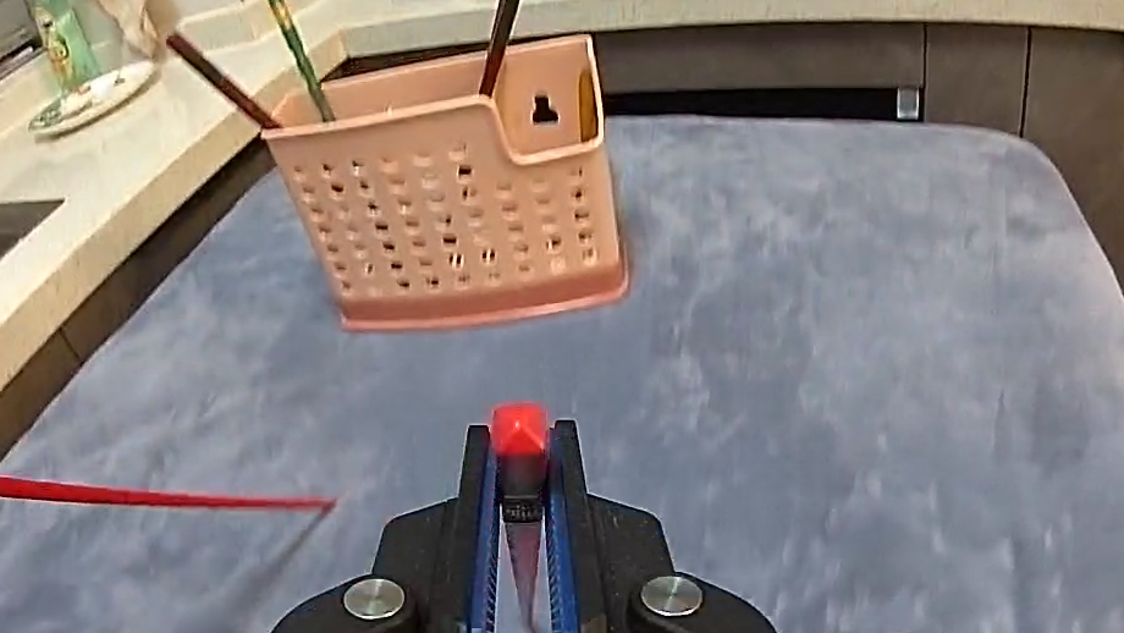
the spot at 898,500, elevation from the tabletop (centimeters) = 0.0
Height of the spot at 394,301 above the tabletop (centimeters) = 1.9
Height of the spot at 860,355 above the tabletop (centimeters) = 0.0
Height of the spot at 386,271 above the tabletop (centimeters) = 4.3
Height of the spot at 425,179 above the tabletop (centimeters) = 10.2
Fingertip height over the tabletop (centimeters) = 19.0
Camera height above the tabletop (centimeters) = 29.4
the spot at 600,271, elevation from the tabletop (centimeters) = 2.0
